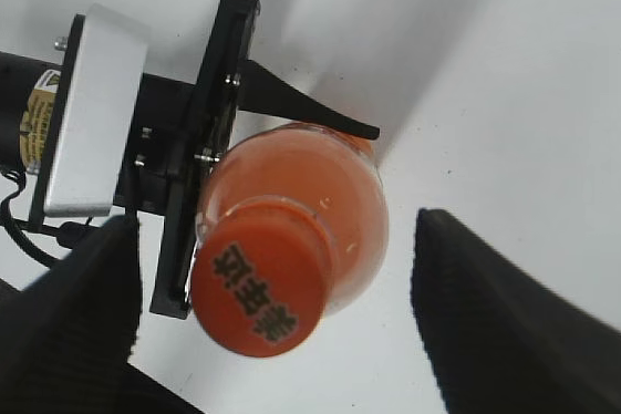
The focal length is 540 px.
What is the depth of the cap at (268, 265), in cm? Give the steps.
Real size ≈ 3.2 cm
Edges: (227, 348), (297, 207)
Size in the image = √((297 − 227)² + (348 − 207)²) = 157 px
Distance from the camera = focal length × real size ÷ size in the image = 540 × 3.2 ÷ 157 = 11.0 cm
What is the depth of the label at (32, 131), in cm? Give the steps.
Real size ≈ 4.7 cm
Edges: (25, 167), (47, 69)
Size in the image = √((47 − 25)² + (167 − 69)²) = 100 px
Distance from the camera = focal length × real size ÷ size in the image = 540 × 4.7 ÷ 100 = 25.4 cm
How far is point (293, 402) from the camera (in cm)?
35.8
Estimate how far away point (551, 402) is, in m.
0.065
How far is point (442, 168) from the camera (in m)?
0.332
